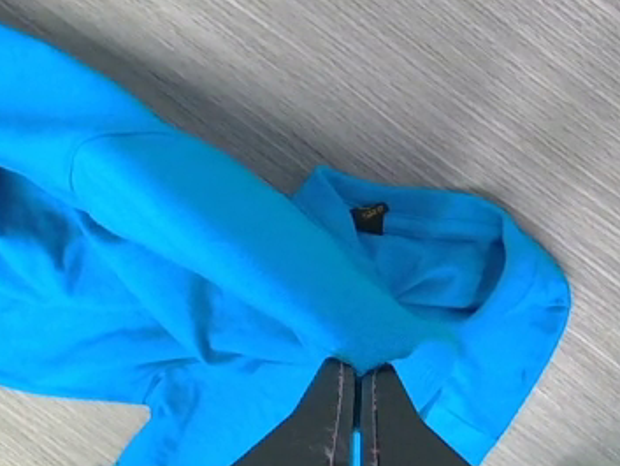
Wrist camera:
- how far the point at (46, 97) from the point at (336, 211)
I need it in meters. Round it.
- 0.14 m
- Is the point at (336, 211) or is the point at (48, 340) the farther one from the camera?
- the point at (48, 340)
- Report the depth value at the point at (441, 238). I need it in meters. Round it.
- 0.34 m
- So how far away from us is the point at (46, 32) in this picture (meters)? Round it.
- 0.36 m
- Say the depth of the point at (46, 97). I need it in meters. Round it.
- 0.32 m
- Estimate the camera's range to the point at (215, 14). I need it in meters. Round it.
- 0.34 m
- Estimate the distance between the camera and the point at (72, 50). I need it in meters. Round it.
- 0.36 m
